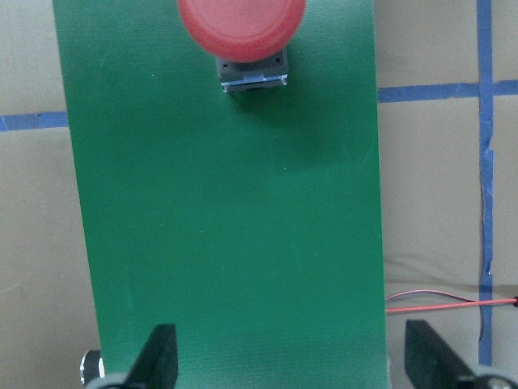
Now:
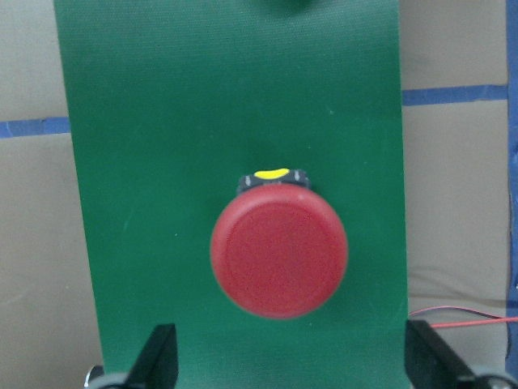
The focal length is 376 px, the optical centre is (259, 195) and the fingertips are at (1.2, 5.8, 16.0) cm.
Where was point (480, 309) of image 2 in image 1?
[454, 293]
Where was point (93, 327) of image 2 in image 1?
[89, 316]
